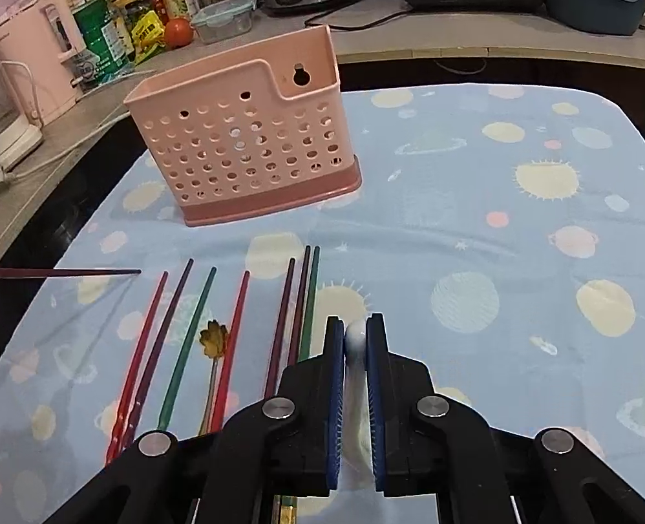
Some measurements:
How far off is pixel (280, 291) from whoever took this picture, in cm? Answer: 31.2 centimeters.
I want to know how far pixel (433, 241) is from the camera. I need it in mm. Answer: 304 millimeters.
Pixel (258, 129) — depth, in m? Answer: 0.322 meters.
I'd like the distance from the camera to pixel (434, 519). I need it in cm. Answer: 17.7 centimeters.
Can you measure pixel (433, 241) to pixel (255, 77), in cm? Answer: 19.0 centimeters.
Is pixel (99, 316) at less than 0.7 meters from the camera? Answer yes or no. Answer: Yes.
